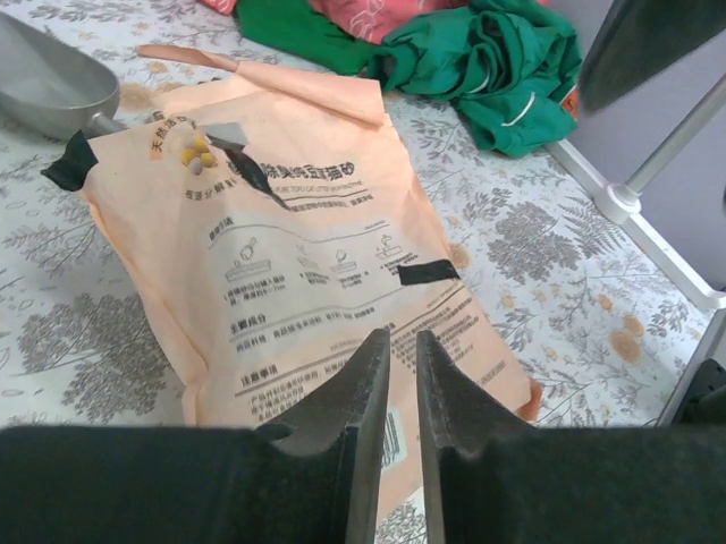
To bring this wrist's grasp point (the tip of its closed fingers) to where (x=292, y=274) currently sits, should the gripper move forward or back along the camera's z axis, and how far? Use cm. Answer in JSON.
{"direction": "forward", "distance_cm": 10.5}

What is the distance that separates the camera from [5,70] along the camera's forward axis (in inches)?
15.56

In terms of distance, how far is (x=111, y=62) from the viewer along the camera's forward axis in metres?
0.47

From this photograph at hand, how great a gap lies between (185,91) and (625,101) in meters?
0.61

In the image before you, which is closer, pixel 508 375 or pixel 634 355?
pixel 508 375

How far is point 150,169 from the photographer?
253mm

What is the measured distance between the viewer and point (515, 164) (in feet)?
2.08

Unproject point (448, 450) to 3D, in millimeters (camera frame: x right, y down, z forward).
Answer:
(11, 22, 59)

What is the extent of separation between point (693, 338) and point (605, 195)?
0.22 meters

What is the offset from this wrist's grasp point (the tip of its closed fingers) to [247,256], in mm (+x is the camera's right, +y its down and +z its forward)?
(-68, -28, 96)

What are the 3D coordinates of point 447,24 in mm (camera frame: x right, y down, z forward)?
(107, -313, 608)

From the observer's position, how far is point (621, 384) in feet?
1.46

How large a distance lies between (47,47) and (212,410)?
35.4 cm

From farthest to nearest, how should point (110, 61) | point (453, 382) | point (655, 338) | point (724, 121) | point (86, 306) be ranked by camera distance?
1. point (724, 121)
2. point (655, 338)
3. point (110, 61)
4. point (86, 306)
5. point (453, 382)

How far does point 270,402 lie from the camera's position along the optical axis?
0.23m

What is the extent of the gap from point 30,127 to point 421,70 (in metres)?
0.41

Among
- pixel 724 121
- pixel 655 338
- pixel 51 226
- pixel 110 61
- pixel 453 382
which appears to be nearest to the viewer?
pixel 453 382

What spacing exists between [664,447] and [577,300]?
515 mm

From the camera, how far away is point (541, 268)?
514mm

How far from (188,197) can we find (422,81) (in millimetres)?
438

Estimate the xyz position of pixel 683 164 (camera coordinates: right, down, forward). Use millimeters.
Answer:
(454, -152, 647)

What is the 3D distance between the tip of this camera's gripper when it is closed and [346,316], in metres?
0.13

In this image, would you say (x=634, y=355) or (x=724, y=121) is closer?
(x=634, y=355)

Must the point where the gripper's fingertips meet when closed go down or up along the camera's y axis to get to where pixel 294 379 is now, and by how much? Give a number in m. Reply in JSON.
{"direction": "down", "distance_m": 0.031}

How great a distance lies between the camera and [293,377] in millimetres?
237

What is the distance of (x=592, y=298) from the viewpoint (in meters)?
0.51

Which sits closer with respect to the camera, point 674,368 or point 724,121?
point 674,368
